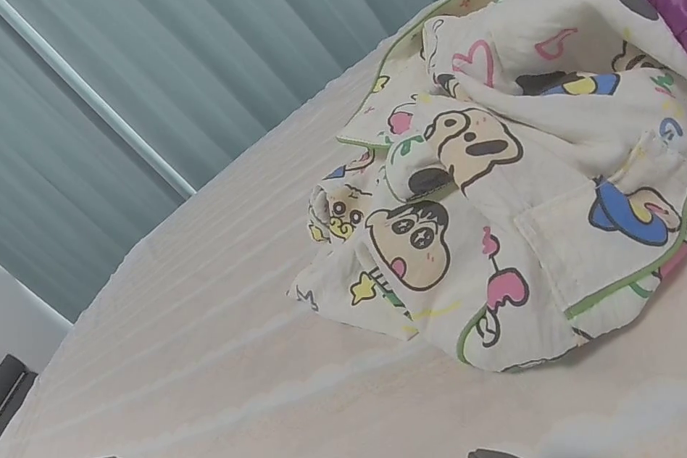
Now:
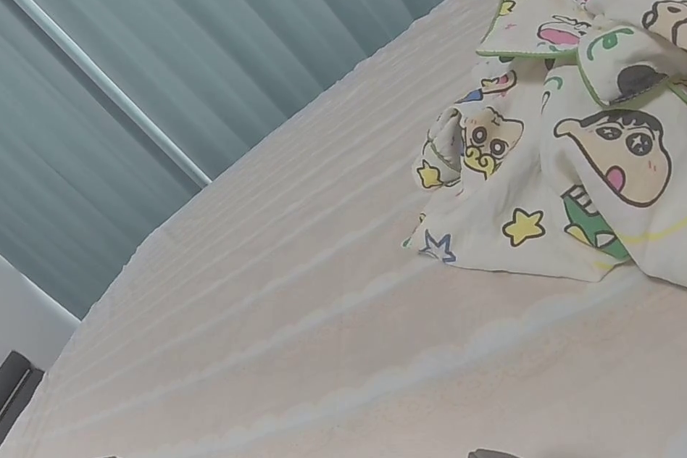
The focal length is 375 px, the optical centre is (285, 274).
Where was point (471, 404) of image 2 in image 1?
[296, 428]
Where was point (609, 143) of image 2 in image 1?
[398, 237]
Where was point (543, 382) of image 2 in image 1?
[341, 418]
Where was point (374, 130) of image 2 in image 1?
[316, 166]
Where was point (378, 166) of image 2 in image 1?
[306, 206]
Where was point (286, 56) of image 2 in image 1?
[266, 72]
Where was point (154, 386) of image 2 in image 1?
[118, 395]
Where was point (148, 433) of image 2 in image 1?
[108, 435]
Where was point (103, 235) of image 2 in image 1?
[94, 243]
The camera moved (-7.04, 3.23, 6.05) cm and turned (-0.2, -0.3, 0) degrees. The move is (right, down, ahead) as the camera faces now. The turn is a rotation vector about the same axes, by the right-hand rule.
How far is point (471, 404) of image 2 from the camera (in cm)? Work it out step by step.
Match in image 1: (296, 428)
Lens distortion: too large to triangulate
Estimated depth ≈ 14.3 cm
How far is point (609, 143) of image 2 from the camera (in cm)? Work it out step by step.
Match in image 1: (398, 237)
Lens distortion: too large to triangulate
Estimated depth ≈ 11.2 cm
